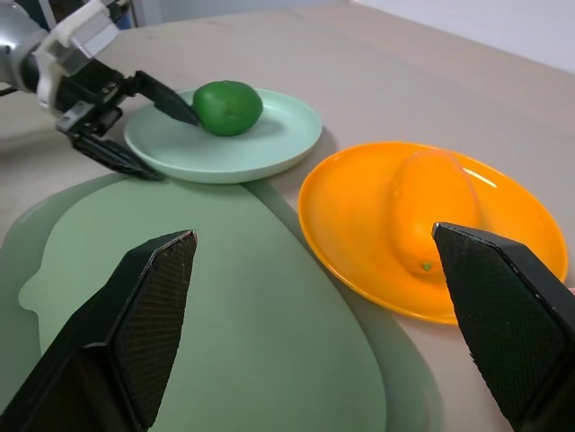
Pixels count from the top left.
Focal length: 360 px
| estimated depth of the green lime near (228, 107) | 13.3 in |
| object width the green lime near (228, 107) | 2.7 in |
